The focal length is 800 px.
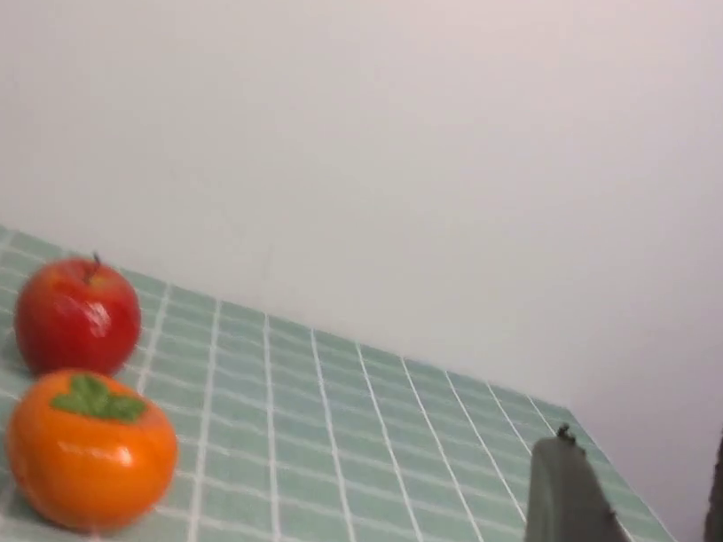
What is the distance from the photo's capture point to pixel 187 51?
0.681 metres

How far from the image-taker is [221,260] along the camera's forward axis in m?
0.749

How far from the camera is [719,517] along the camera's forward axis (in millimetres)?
109

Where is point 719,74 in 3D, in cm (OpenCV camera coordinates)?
(31.0, -17.1, 72.1)

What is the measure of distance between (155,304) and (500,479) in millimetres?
337

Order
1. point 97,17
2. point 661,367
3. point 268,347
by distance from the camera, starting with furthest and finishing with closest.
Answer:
point 661,367 → point 268,347 → point 97,17

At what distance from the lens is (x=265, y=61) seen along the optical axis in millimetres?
688

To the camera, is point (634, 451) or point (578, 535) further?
point (634, 451)

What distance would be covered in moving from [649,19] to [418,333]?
343 millimetres

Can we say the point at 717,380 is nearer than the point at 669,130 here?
No

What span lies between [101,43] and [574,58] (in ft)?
1.315

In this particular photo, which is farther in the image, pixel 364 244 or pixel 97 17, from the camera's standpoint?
pixel 364 244

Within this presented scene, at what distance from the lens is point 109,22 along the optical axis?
0.669 m

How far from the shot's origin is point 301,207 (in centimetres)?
73.7

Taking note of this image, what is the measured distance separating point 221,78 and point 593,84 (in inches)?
12.67

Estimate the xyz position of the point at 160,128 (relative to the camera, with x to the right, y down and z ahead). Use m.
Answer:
(-0.176, -0.125, 0.703)

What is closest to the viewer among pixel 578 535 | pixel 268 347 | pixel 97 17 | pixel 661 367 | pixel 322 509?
pixel 578 535

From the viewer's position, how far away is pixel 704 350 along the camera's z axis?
0.810 m

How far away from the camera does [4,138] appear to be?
0.698m

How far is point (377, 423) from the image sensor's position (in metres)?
0.654

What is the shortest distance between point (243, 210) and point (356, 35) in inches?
7.18

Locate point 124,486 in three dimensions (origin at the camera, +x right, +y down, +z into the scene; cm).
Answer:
(-11.4, 10.4, 38.3)

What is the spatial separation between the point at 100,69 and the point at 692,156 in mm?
526
